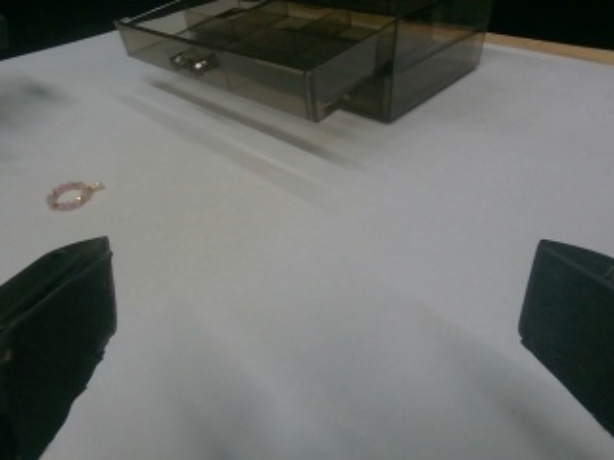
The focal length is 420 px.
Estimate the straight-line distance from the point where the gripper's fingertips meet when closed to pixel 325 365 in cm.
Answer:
6.2

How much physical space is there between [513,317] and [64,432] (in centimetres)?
17.3

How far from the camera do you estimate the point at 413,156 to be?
266 millimetres

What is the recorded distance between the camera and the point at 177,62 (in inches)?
11.42

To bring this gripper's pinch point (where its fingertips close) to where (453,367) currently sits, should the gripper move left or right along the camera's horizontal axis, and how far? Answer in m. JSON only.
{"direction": "right", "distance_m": 0.053}

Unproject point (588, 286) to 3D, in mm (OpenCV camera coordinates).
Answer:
(48, 10, 76)

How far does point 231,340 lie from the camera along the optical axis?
6.54 inches

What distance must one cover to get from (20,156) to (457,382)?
0.316 metres

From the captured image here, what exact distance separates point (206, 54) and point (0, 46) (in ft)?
0.632

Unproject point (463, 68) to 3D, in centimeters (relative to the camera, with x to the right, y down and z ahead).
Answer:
(12.5, -13.1, 34.5)

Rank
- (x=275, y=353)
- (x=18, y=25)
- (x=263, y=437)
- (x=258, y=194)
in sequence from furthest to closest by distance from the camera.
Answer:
(x=18, y=25) → (x=258, y=194) → (x=275, y=353) → (x=263, y=437)

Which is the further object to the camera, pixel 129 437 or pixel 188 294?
pixel 188 294

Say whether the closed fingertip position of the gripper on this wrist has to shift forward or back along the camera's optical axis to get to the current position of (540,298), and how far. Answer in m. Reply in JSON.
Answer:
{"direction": "back", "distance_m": 0.027}

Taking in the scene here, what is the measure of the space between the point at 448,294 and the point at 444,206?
0.205 feet

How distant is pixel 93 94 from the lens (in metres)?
0.370

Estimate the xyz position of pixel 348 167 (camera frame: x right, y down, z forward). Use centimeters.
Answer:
(2.5, -3.8, 25.9)

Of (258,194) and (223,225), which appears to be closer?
(223,225)

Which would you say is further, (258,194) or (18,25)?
(18,25)

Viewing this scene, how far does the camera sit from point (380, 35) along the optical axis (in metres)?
0.255

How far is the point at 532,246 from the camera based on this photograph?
7.93 inches

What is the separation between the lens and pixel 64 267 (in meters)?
0.070

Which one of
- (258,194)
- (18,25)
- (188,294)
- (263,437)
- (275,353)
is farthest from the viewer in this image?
(18,25)

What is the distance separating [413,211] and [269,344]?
108 millimetres

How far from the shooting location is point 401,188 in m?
0.240

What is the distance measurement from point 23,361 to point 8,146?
31.8 cm

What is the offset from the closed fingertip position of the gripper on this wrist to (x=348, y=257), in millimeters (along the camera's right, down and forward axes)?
(19, 7, 87)

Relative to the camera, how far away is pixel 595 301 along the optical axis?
0.075m
